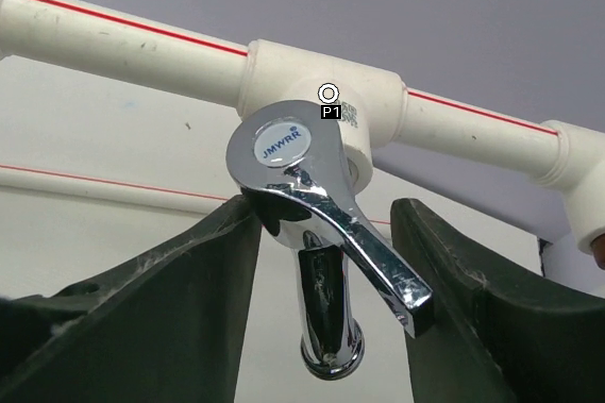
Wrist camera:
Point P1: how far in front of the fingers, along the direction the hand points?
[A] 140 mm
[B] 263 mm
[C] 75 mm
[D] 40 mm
[D] 40 mm
